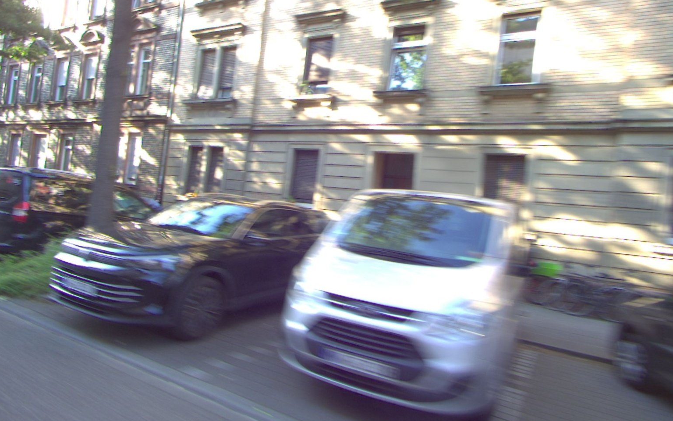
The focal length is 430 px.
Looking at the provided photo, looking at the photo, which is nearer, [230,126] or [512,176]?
[512,176]

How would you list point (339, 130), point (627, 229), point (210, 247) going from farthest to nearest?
point (339, 130), point (627, 229), point (210, 247)

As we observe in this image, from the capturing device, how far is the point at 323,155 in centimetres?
1320

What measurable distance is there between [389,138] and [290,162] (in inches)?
134

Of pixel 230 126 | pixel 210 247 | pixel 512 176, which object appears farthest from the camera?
pixel 230 126

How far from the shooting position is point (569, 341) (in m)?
6.80

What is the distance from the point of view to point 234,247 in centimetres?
521

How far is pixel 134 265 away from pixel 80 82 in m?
19.3

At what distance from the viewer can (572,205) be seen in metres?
9.92

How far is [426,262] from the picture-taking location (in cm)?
368

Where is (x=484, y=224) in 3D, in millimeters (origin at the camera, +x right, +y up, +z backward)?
(1640, -154, -4790)

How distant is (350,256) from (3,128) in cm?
2642

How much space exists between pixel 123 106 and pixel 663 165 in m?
10.5

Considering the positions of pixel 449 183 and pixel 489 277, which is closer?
pixel 489 277

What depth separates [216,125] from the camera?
15079 mm

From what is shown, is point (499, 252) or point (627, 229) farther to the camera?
point (627, 229)

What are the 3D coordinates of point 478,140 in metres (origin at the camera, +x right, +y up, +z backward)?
(3.60, 1.70, -11.05)

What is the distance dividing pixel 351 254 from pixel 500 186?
26.6ft

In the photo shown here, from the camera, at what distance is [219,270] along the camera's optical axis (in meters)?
4.97

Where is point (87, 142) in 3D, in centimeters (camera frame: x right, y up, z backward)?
(-1102, 289, -1917)

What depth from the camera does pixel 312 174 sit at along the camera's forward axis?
44.5ft

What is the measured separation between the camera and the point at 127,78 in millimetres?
7102

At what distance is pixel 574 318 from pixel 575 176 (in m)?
3.12
